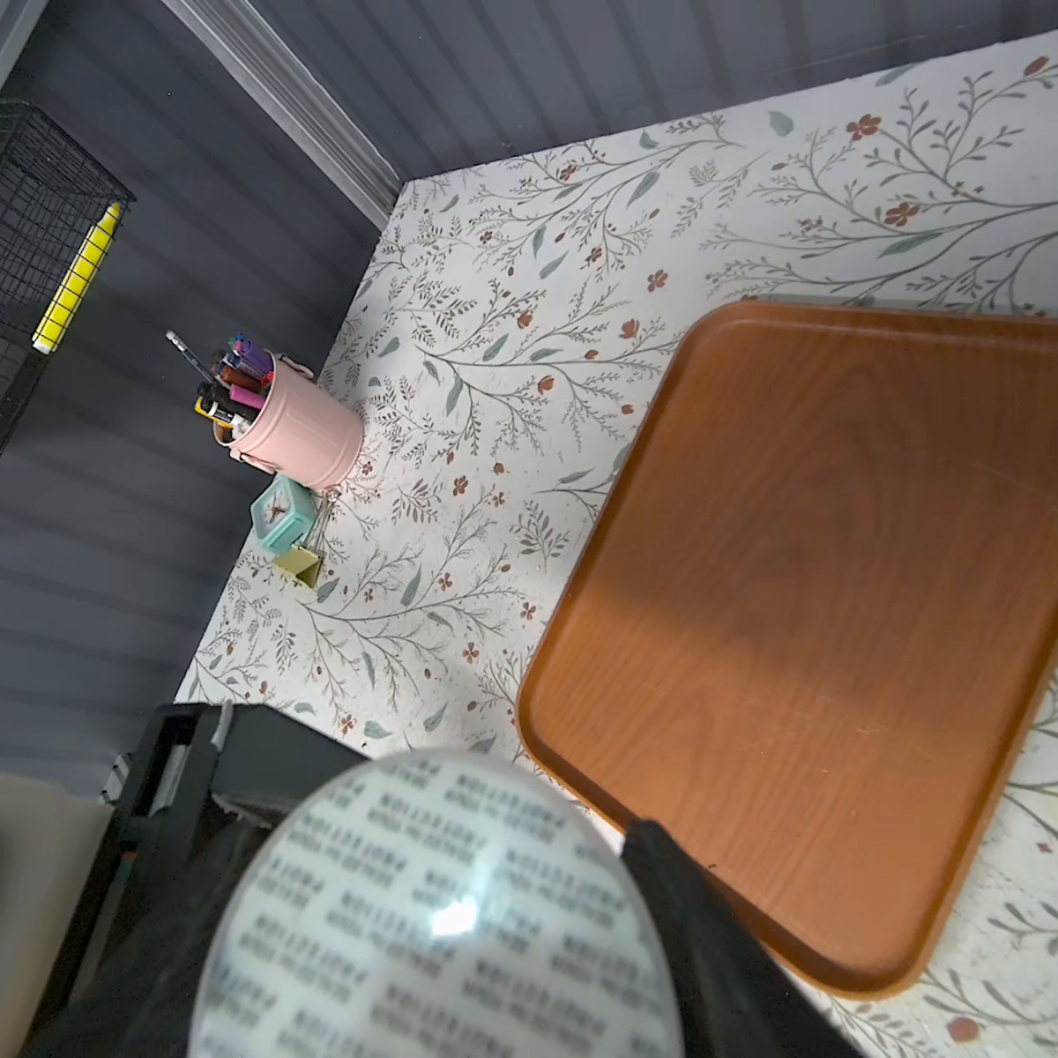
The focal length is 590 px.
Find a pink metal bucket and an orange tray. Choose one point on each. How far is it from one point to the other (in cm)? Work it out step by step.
Pink metal bucket: pixel (302, 438), depth ≈ 56.5 cm
Orange tray: pixel (831, 582), depth ≈ 30.6 cm
Offset in the image plane ≈ 35.3 cm
Depth offset = 56.5 − 30.6 = 25.9 cm
Total distance = √(offset in the image plane² + depth offset²) = √(35.3² + 25.9²) = 43.8 cm
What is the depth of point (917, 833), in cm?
25.6
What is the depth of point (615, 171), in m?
0.507
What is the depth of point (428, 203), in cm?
68.1
